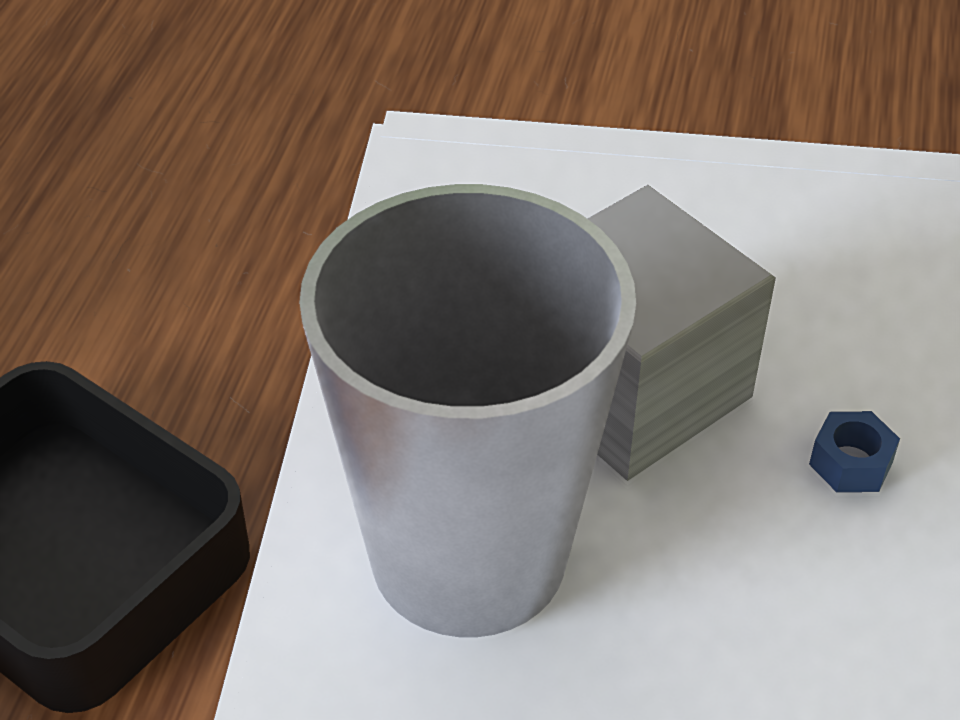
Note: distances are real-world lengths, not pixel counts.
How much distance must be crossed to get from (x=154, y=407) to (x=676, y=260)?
618 millimetres

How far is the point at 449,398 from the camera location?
0.382 meters

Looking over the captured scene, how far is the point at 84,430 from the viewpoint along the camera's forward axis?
936 millimetres

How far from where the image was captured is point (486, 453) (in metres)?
0.308

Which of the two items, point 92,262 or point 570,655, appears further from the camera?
point 92,262

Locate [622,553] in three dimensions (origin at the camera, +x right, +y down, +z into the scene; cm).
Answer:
(3.6, 4.8, 38.9)

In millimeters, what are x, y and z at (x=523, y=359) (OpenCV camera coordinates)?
(10, 0, 370)

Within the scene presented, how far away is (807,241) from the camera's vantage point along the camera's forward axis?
0.469 metres

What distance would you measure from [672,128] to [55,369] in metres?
0.492

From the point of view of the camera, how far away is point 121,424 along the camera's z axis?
35.23 inches

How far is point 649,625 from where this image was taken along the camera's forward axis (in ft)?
1.227

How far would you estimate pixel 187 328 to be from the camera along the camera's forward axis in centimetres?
100.4

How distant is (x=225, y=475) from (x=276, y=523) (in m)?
0.467

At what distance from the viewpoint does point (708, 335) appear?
1.265ft

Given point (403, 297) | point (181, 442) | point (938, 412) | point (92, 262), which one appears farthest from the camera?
point (92, 262)

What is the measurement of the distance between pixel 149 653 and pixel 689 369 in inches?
20.34

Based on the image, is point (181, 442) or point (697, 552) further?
point (181, 442)
